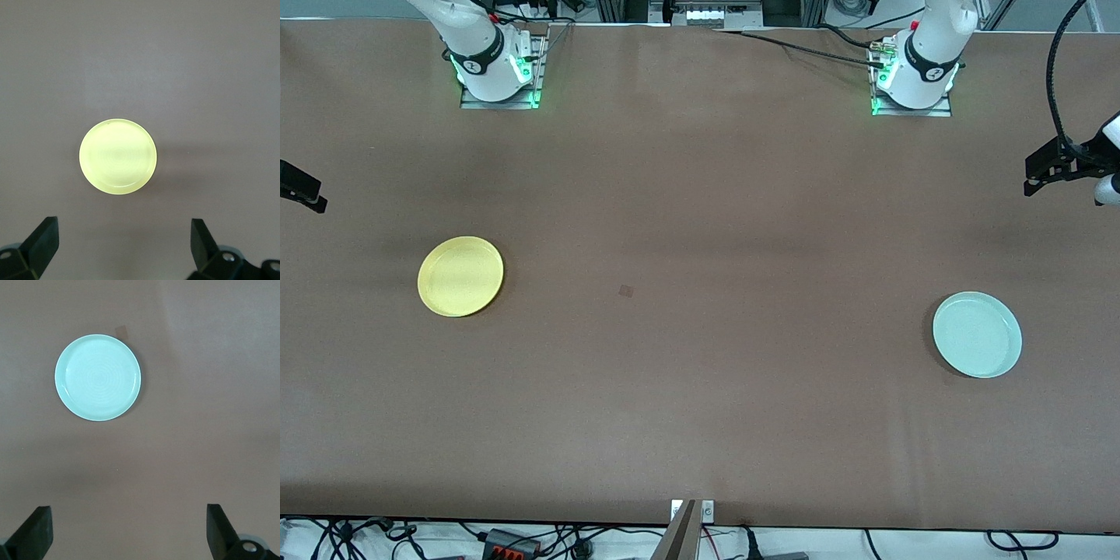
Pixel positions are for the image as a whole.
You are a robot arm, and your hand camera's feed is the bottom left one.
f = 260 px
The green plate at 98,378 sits 44.2 cm from the gripper's fingertips.
